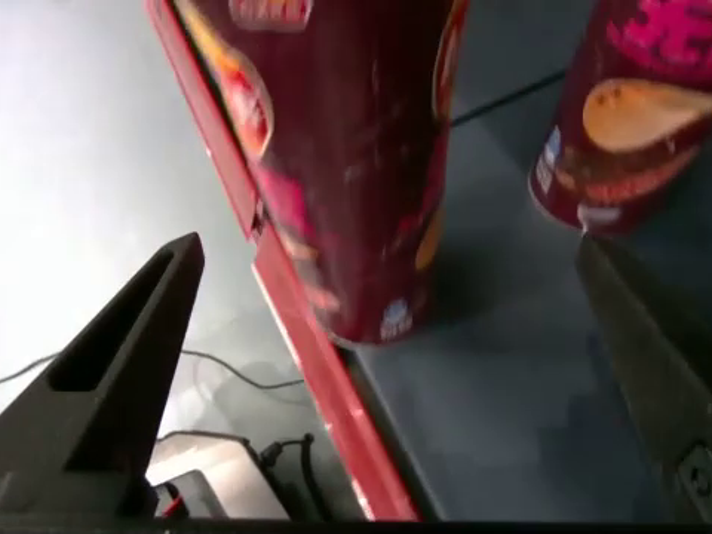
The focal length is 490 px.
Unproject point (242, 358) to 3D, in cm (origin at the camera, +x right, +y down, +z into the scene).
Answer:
(-27.3, 22.2, 117.7)

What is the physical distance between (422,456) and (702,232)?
0.19 meters

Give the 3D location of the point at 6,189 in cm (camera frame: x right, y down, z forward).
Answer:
(-105.9, -23.6, 147.1)

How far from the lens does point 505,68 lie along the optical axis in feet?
1.07

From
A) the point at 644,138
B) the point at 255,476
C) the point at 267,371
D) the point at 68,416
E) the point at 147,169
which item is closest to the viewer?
the point at 68,416

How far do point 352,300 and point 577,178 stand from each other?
4.99 inches

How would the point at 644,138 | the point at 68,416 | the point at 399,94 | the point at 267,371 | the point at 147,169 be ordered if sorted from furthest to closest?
the point at 147,169 > the point at 267,371 > the point at 644,138 > the point at 399,94 > the point at 68,416

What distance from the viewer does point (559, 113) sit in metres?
0.23

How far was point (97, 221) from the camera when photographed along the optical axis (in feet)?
4.46

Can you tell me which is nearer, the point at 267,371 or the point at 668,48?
the point at 668,48

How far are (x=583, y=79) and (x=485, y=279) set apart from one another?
104mm

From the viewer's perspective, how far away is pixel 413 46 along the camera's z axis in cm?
10.1

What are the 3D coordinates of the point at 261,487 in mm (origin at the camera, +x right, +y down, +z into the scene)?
(-166, 391, 862)

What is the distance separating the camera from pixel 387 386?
9.19 inches

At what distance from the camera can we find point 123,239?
1.32 metres

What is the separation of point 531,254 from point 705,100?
0.344ft

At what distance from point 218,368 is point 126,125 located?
0.83m

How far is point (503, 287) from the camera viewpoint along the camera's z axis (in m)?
0.25

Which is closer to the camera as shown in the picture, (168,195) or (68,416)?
(68,416)

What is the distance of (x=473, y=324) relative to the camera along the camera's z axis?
0.804ft

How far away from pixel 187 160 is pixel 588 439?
1366mm

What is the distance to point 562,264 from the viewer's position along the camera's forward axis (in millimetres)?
256

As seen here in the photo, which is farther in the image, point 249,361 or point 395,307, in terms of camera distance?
point 249,361
